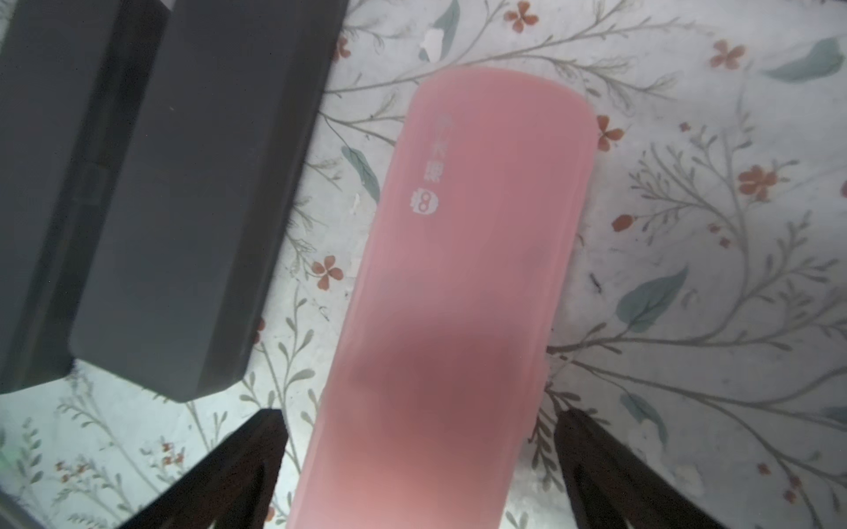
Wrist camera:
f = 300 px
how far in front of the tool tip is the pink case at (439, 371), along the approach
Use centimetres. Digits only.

2

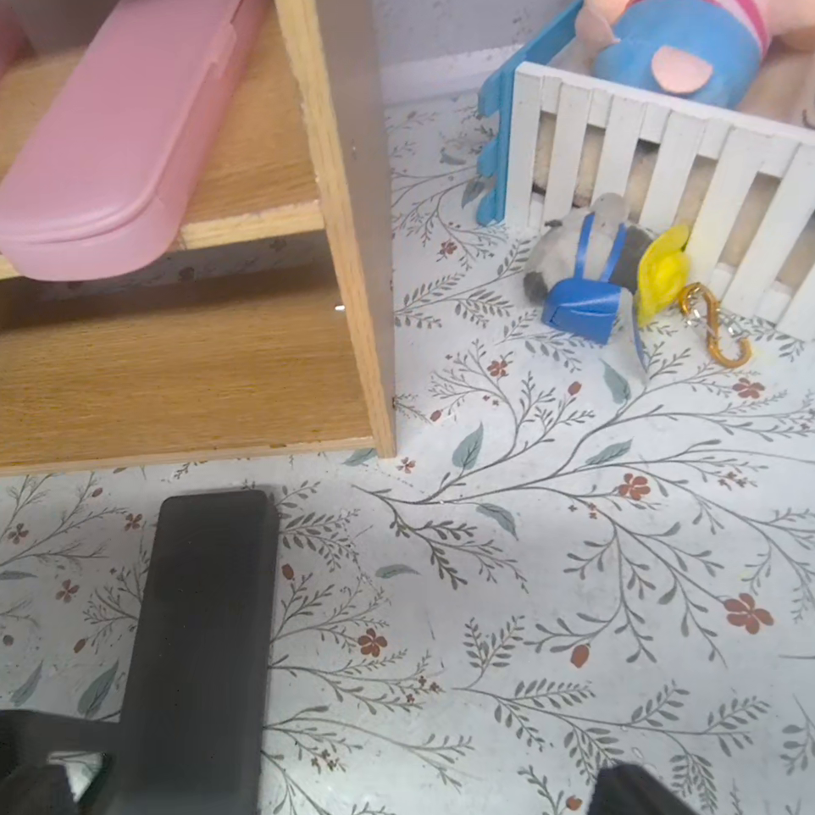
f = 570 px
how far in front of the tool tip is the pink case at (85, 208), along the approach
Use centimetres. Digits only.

15

